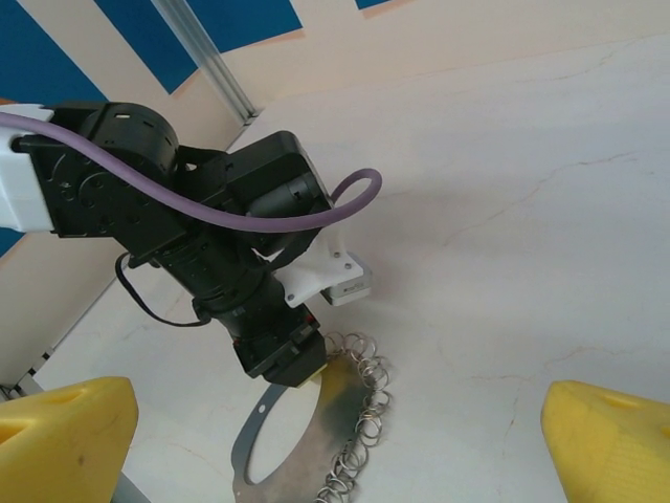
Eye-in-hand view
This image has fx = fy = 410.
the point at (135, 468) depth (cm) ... 42.4
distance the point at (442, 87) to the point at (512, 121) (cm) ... 16.3
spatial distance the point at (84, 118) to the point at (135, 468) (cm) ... 36.1
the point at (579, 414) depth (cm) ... 8.1
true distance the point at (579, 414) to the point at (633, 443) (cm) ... 1.4
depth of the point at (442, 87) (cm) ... 63.3
